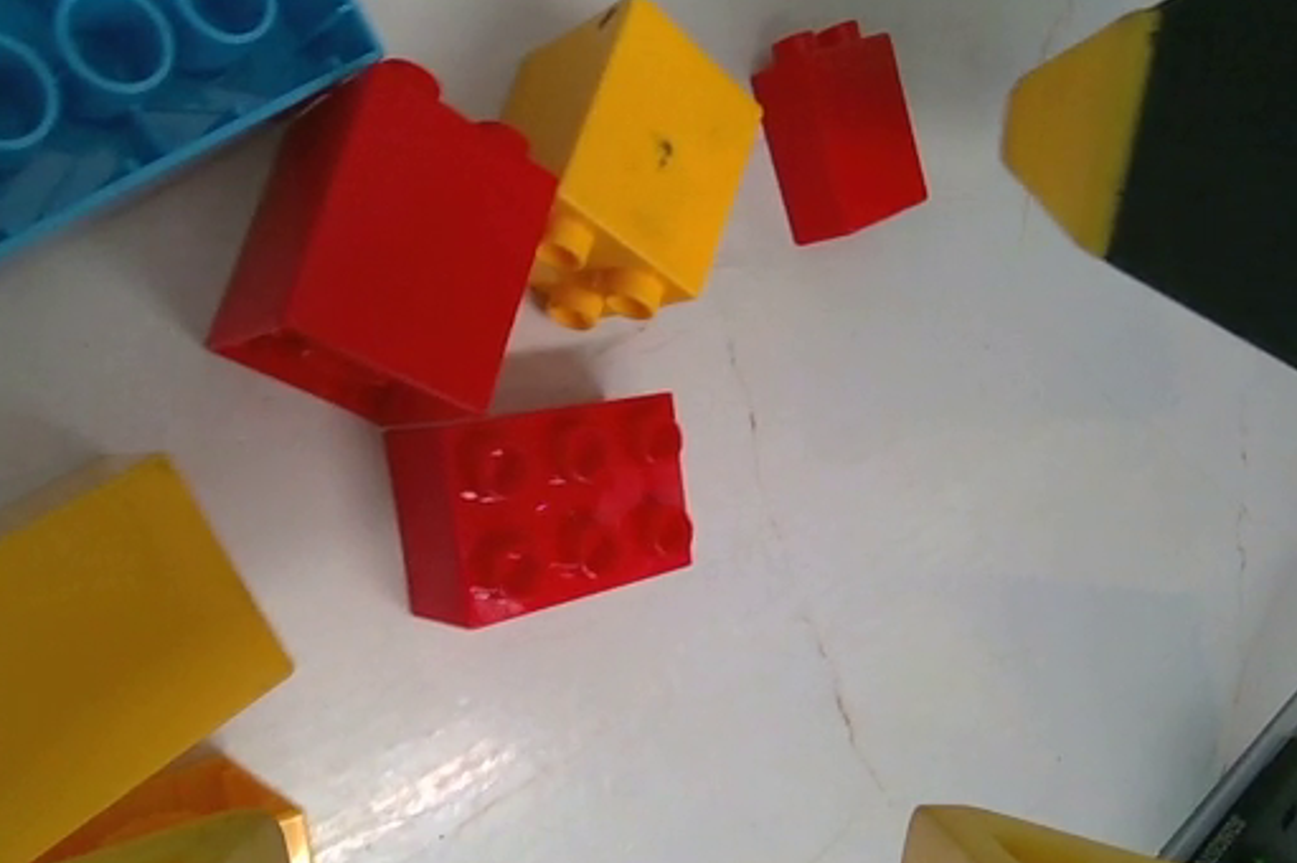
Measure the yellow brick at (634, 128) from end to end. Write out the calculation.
Real span ≈ 4.7 cm
Edge pixels: (613, 9), (665, 304)
Span in the image = √((665 - 613)² + (304 - 9)²) = 300 px
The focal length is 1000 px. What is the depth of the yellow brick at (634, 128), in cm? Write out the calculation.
Depth = focal length · real span / span in the image = 1000 · 4.7 / 300 = 15.7 cm
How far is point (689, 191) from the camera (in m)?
0.162
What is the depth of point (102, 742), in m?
0.110
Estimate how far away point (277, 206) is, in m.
0.141
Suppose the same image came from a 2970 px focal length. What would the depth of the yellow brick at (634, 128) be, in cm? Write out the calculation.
Depth = focal length · real span / span in the image = 2970 · 4.7 / 300 = 46.5 cm
